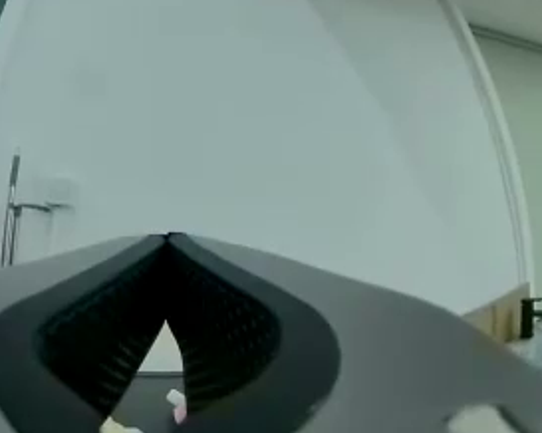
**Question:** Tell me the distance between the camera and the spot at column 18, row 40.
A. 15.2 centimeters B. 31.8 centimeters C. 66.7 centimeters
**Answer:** C

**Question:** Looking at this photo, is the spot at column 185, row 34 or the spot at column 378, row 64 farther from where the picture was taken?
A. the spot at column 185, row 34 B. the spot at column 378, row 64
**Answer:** B

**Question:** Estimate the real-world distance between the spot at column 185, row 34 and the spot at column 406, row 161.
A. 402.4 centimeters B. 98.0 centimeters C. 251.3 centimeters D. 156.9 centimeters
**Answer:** B

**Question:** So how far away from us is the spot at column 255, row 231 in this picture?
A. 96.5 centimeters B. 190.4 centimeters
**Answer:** A

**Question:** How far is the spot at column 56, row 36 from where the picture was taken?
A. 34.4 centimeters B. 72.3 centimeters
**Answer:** B

